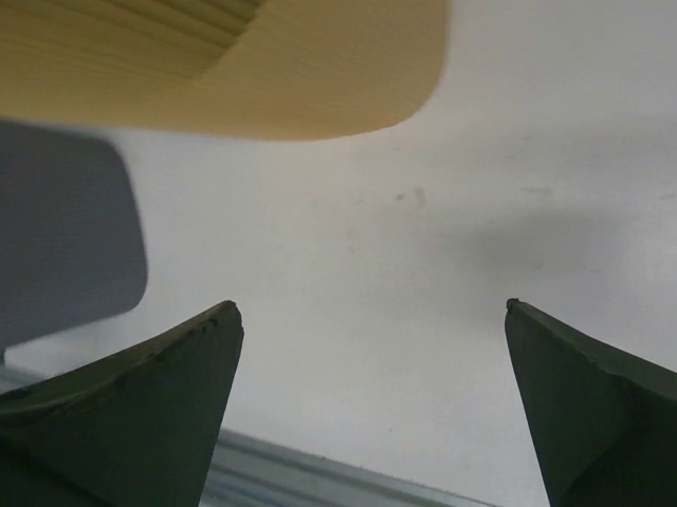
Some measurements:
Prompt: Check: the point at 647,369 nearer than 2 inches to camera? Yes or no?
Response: No.

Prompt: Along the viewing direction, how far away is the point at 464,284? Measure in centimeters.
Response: About 33.1 centimeters.

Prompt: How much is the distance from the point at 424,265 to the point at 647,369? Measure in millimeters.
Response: About 260 millimeters.

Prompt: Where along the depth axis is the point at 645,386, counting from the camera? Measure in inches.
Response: About 3.0 inches.

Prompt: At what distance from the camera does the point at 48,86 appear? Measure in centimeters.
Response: About 15.6 centimeters.

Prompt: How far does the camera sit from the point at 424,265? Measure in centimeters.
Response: About 34.5 centimeters.

